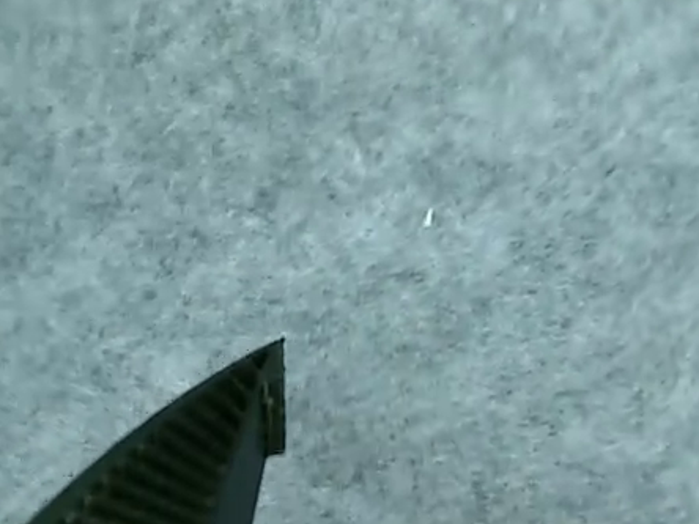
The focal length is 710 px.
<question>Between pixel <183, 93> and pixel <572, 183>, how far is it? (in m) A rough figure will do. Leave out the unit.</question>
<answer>0.07</answer>
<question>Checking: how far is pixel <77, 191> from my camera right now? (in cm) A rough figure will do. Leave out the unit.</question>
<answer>13</answer>
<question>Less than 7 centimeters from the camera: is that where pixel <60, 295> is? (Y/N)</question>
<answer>N.</answer>
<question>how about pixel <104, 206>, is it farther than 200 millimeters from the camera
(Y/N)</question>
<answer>N.</answer>
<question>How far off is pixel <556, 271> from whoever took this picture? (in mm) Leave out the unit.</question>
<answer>140</answer>
